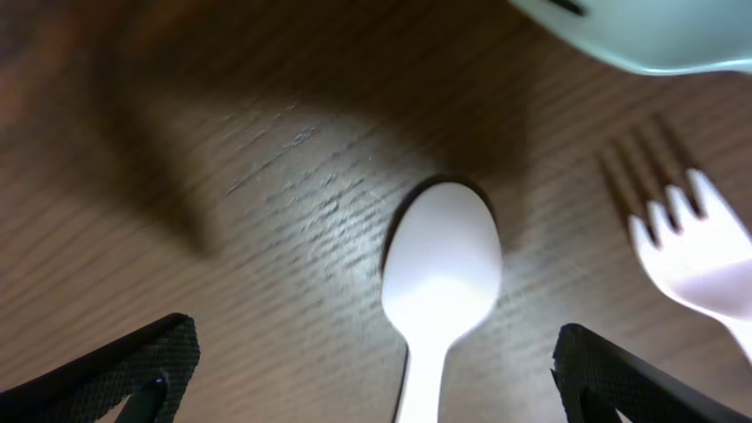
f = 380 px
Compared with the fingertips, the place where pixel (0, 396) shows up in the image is lower.
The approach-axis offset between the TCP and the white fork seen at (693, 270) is 2.2 cm.
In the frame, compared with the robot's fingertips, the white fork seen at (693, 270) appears higher.
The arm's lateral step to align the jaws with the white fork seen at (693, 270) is 9.4 cm right.
